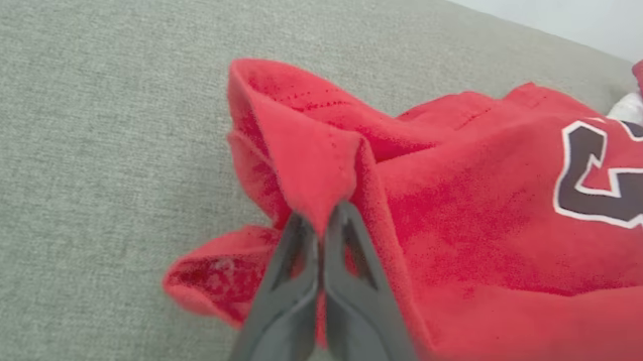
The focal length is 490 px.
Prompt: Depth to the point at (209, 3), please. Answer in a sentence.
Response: The z-distance from the camera to the point at (209, 3) is 26.9 centimeters.

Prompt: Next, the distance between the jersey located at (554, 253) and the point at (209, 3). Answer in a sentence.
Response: distance from the jersey located at (554, 253) to the point at (209, 3) is roughly 21.2 centimeters

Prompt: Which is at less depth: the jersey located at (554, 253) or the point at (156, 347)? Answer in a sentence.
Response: Between the jersey located at (554, 253) and the point at (156, 347), the one closer to the camera is the point at (156, 347).

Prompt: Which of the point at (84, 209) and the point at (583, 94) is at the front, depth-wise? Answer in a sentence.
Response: The point at (84, 209) and the point at (583, 94) differ in depth, and the closer of them is the point at (84, 209).

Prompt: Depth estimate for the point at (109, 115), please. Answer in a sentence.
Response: Looking through the camera, the point at (109, 115) is about 18.8 centimeters away.

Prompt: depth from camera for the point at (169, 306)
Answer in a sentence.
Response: From the lens, the point at (169, 306) is about 14.9 centimeters away.

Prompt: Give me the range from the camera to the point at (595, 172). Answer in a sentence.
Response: The point at (595, 172) is at a depth of 20.8 centimeters.

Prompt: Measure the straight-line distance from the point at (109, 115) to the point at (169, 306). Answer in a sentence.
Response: The vector from the point at (109, 115) to the point at (169, 306) has a length of 8.3 centimeters.

